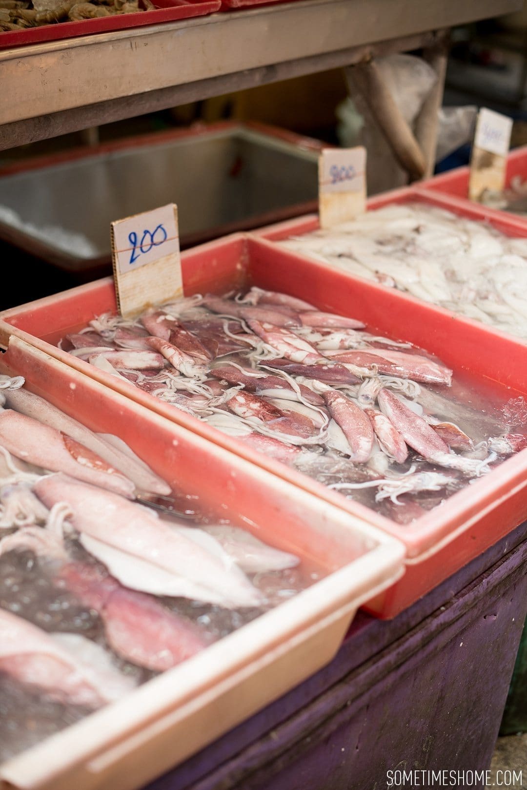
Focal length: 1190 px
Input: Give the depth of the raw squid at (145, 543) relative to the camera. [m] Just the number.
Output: 0.998
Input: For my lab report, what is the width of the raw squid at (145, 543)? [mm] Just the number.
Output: 60
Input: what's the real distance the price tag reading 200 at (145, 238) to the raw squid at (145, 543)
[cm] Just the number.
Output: 44.1
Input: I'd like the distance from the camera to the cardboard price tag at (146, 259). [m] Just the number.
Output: 1.334
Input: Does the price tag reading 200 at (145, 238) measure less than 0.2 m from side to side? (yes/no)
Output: yes
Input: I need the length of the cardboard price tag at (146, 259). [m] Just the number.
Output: 0.119
